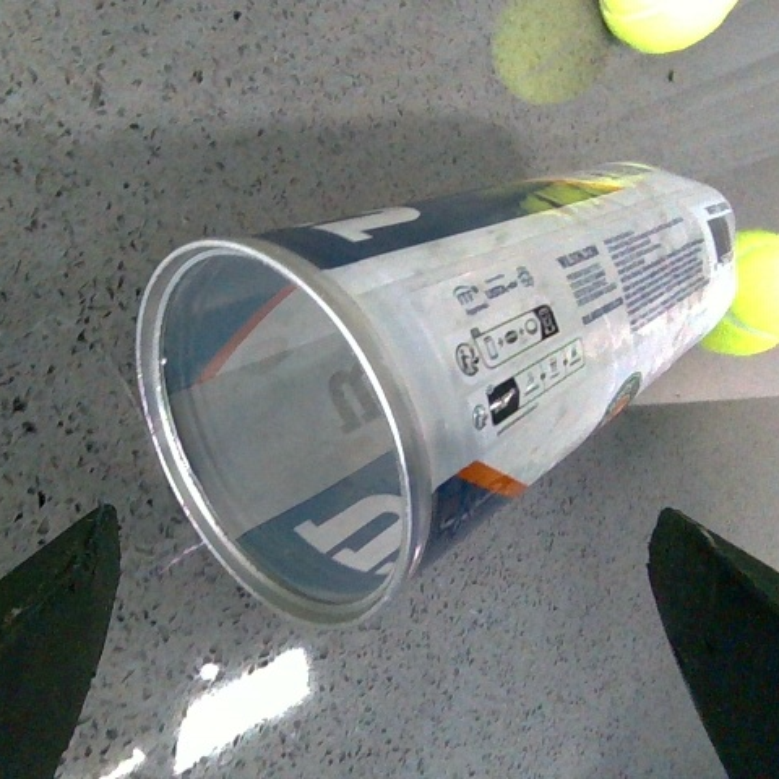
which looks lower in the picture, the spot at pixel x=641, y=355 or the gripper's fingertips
The gripper's fingertips

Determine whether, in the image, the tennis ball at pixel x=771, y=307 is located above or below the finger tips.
Above

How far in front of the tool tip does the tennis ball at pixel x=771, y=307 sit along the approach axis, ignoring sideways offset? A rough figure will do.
227 millimetres

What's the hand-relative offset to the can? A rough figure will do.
Left by 5 millimetres / up by 30 millimetres / forward by 10 millimetres

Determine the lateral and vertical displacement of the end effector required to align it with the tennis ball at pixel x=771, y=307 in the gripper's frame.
Right by 221 millimetres / down by 53 millimetres

